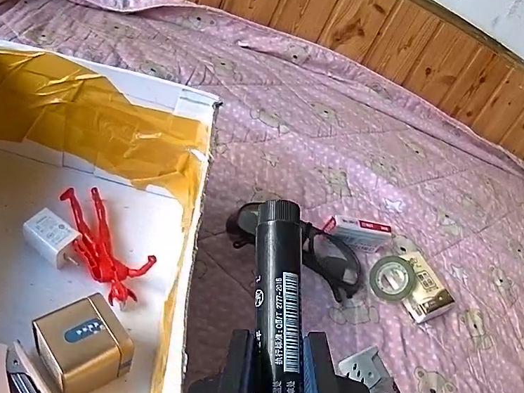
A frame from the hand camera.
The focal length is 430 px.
**If the tape roll were shoved to the left across the picture, would it head toward the edge or the middle?**
the middle

**To reach the tape roll from the image centre, should the gripper move towards or away from the image's left edge?**
away from

